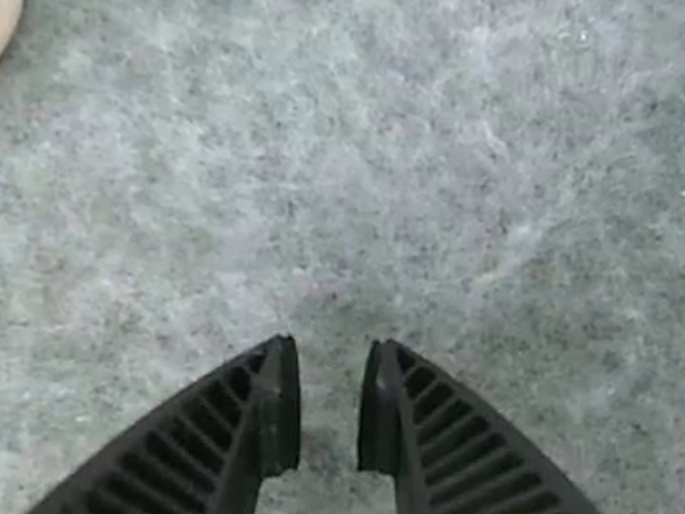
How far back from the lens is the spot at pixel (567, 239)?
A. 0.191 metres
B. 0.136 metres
B. 0.136 metres
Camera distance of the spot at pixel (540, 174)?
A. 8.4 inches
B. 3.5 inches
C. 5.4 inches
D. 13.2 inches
C. 5.4 inches
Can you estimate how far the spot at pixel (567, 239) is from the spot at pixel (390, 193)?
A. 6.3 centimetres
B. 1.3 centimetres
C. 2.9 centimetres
C. 2.9 centimetres
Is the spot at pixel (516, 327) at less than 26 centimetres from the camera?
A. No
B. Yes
B. Yes
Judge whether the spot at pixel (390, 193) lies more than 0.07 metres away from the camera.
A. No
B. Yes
B. Yes
